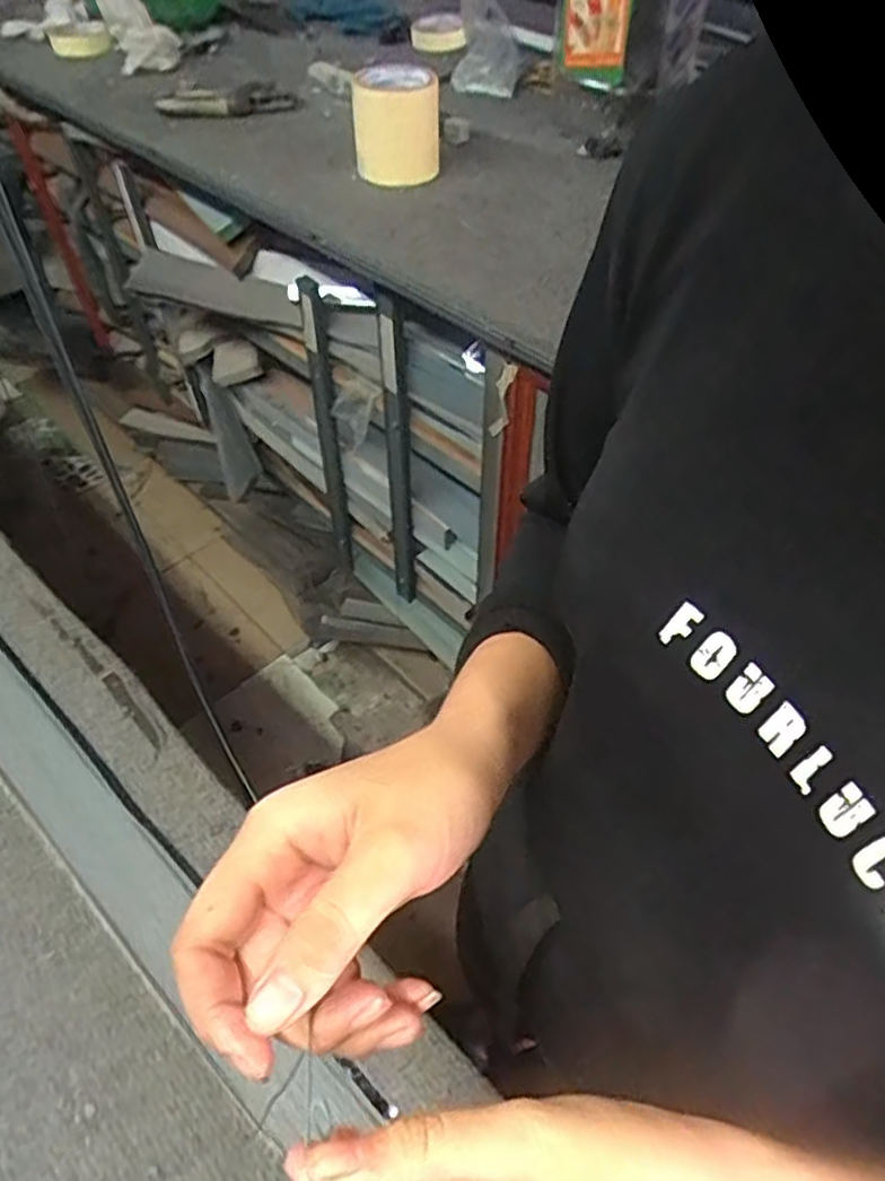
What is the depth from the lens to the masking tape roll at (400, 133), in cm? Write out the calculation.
Edge pixels: (395, 63), (395, 188)
Physical span across the view ≈ 14.0 cm
Span in the image = 188 − 63 = 125 px
Focal length ≈ 770 px
Distance = focal length × physical span ÷ span in the image = 770 × 14.0 ÷ 125 = 86.2 cm
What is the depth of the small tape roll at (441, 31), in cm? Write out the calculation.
Edge pixels: (410, 33), (465, 33)
Physical span across the view ≈ 8.6 cm
Span in the image = 465 − 410 = 55 px
Distance = focal length × physical span ÷ span in the image = 770 × 8.6 ÷ 55 = 120.4 cm
